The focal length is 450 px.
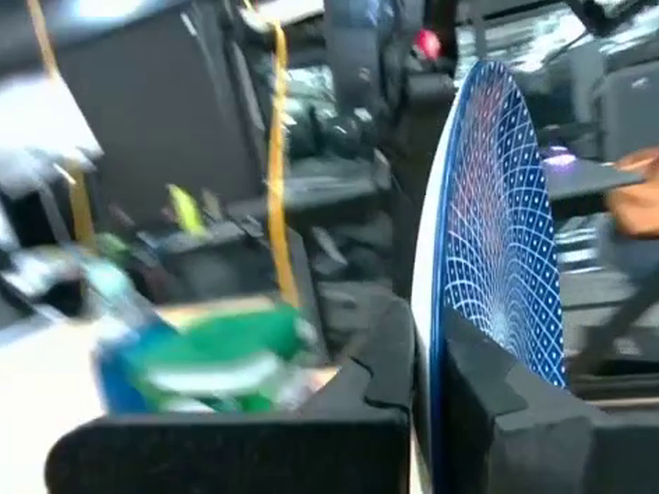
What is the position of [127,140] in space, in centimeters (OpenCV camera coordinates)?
(-92.5, -49.3, 217.9)

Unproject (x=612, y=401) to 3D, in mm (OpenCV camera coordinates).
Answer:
(330, 181, 493)

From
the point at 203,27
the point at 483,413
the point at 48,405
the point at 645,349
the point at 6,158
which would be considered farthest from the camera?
the point at 6,158

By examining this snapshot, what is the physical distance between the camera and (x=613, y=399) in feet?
1.620

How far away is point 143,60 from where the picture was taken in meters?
2.029

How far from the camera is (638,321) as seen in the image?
44.2 centimetres

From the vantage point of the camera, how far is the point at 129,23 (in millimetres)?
1999

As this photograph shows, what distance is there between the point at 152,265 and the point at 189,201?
400mm

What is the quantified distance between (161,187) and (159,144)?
20.2 cm

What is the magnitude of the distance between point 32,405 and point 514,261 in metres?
1.059

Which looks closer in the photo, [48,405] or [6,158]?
[48,405]

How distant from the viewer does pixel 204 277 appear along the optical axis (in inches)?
88.90

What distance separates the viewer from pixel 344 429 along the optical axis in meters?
0.035

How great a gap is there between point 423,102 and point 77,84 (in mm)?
2232

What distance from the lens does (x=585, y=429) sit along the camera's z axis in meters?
0.036

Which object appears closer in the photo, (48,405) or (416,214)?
(416,214)

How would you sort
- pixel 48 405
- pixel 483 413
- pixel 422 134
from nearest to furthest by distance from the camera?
pixel 483 413 < pixel 422 134 < pixel 48 405

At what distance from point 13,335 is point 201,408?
184.5cm

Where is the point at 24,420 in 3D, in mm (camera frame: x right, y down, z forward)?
(-554, 318, 873)

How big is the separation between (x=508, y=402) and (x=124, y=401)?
53.8 centimetres

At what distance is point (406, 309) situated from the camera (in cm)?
10.0

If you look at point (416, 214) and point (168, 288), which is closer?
point (416, 214)

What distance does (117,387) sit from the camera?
1.689ft
